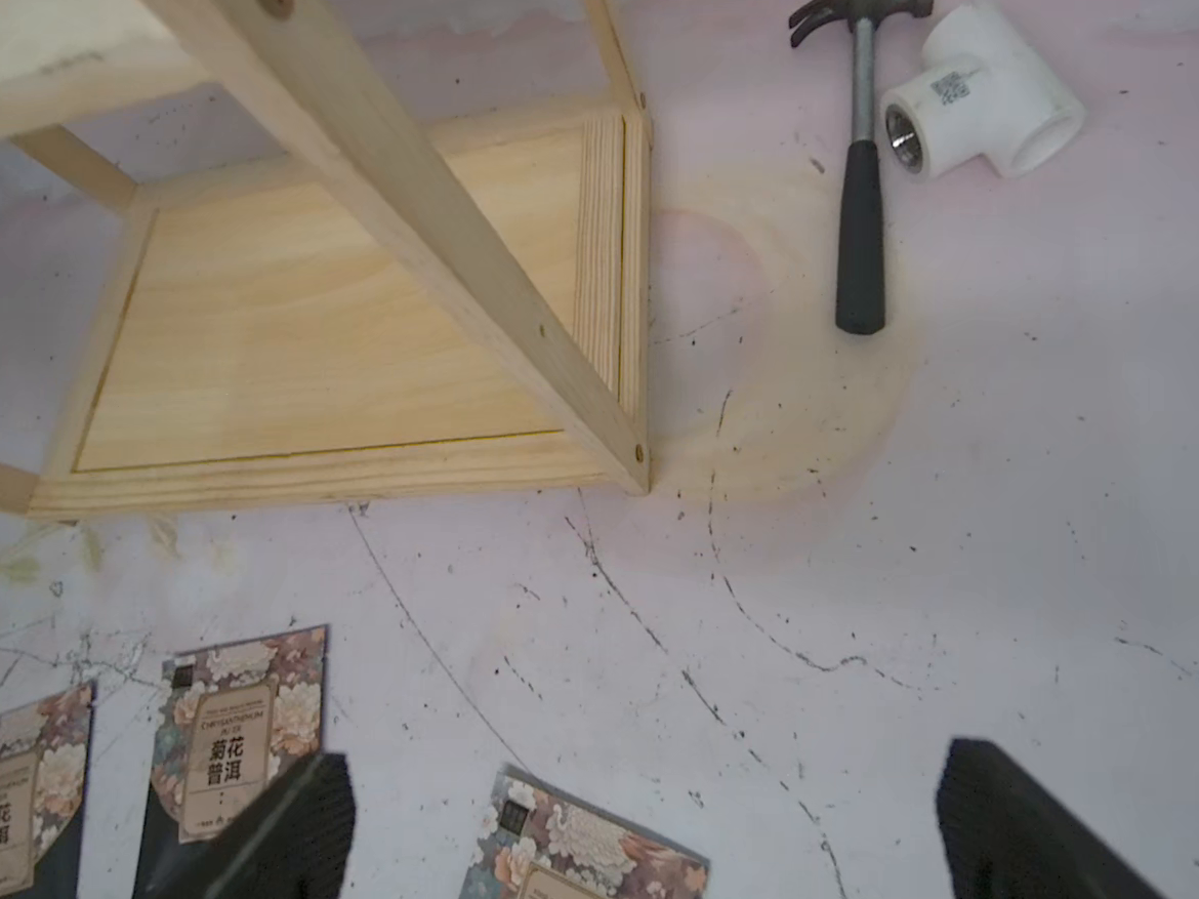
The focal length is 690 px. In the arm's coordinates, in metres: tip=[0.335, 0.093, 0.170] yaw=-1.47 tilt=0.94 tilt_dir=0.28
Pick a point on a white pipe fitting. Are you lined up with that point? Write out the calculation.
White pipe fitting: pixel (986, 101)
Going straight down, the gripper lands at: (749, 764)
Gap right in the image ≈ 0.105 m
Gap up in the image ≈ 0.209 m
Image right, in the arm's axes = (cos(yaw), sin(yaw)) = (cos(-1.47), sin(-1.47)) = (0.101, -0.995)
Image up, in the arm's axes = (-sin(yaw), cos(yaw)) = (0.995, 0.101)
Move = gap right × image right + gap up × image up = 0.105 × (0.101, -0.995) + 0.209 × (0.995, 0.101) = (0.219, -0.083) m
Target = tip + move = (0.335, 0.093) + (0.219, -0.083) = (0.554, 0.010) m
Length of the move = √(0.219² + (-0.083)²) = 0.234 m
Lined up (within 0.02 m)? 0.234 ≥ 0.02, so no
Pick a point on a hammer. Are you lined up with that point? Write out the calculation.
Hammer: pixel (863, 3)
Going straight down, the gripper lands at: (749, 764)
Gap right in the image ≈ 0.072 m
Gap up in the image ≈ 0.292 m
Image right, in the arm's axes = (cos(yaw), sin(yaw)) = (cos(-1.47), sin(-1.47)) = (0.101, -0.995)
Image up, in the arm's axes = (-sin(yaw), cos(yaw)) = (0.995, 0.101)
Move = gap right × image right + gap up × image up = 0.072 × (0.101, -0.995) + 0.292 × (0.995, 0.101) = (0.298, -0.042) m
Target = tip + move = (0.335, 0.093) + (0.298, -0.042) = (0.633, 0.051) m
Length of the move = √(0.298² + (-0.042)²) = 0.301 m
Lined up (within 0.02 m)? 0.301 ≥ 0.02, so no
